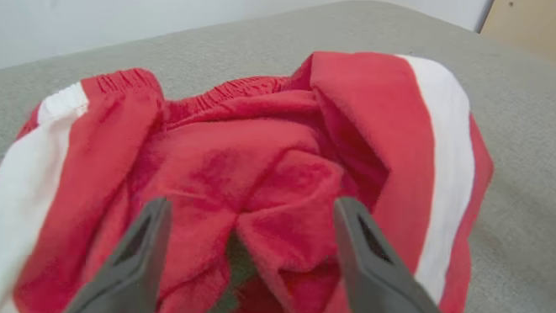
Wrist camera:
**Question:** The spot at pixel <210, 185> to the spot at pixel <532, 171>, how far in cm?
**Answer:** around 27.4 centimetres

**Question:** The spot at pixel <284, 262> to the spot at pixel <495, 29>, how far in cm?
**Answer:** around 104.9 centimetres

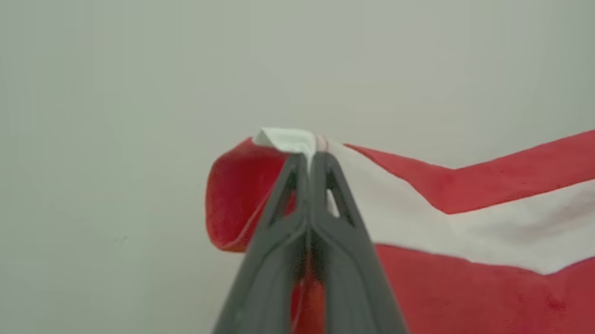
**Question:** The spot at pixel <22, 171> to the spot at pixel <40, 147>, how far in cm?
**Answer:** around 1.7 centimetres

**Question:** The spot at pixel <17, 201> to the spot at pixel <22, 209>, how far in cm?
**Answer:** around 0.6 centimetres

